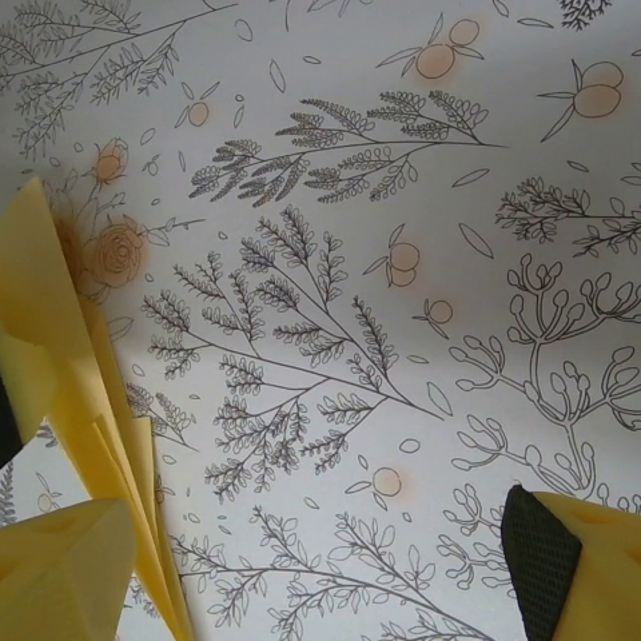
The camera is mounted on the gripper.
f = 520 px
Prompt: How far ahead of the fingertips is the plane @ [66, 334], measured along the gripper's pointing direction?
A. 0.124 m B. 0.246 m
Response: A. 0.124 m

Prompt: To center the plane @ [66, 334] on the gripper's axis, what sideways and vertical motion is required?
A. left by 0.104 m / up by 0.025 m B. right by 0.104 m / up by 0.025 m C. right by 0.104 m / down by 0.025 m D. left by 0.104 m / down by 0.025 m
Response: D. left by 0.104 m / down by 0.025 m

